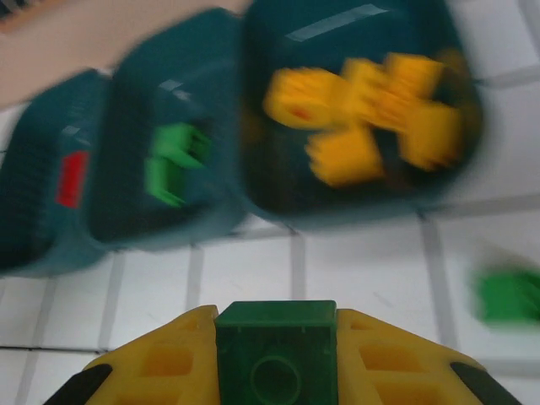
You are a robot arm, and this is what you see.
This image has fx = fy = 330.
What depth does the camera see pixel (65, 37) at? No need to be exact. -> 18 in
How far is the green lego near (275, 325) located from pixel (354, 221)? No need to be exact. -> 7 in
Where along the depth axis is pixel (304, 137), counting from the camera? No need to be exact. -> 12 in
I need the depth offset of pixel (68, 89) relative to pixel (354, 221), please. No need to be exact. -> 7 in
Tell me the distance from the viewpoint to pixel (173, 291). No need to be exact. -> 12 in
I want to know how far pixel (276, 260) is from the camera. No need to be exact. -> 11 in
Could you estimate how far pixel (152, 229) is from the camera? No need to be exact. -> 13 in
